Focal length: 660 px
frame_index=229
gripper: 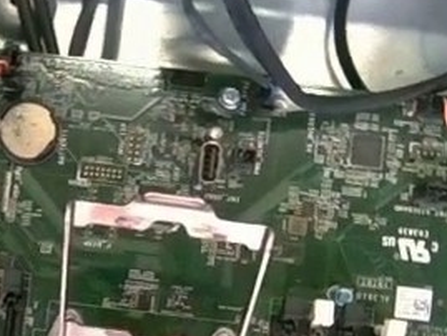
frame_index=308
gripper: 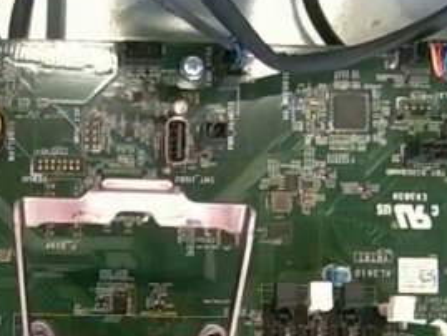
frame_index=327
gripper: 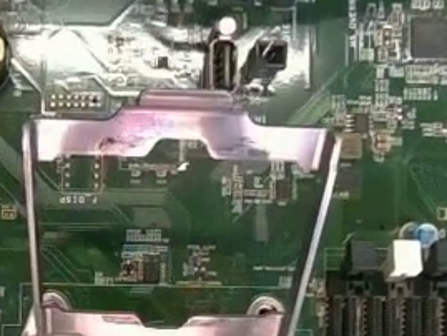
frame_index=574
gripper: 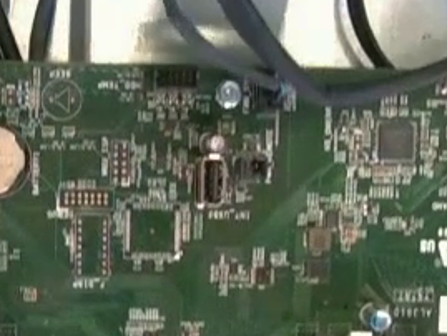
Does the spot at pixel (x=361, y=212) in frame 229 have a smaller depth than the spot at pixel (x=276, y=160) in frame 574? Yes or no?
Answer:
No.
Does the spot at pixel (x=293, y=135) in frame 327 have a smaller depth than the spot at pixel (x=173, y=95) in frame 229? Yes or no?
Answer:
Yes.
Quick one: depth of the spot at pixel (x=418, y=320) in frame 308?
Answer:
22.0 cm.
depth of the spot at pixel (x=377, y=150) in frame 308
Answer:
22.8 cm.
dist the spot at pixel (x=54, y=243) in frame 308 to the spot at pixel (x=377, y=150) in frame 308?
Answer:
11.0 cm.
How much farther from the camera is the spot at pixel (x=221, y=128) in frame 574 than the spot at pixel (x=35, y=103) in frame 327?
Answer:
3.5 cm.
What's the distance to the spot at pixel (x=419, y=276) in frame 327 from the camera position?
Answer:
17.2 cm.
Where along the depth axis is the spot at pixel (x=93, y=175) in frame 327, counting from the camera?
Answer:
17.1 cm.
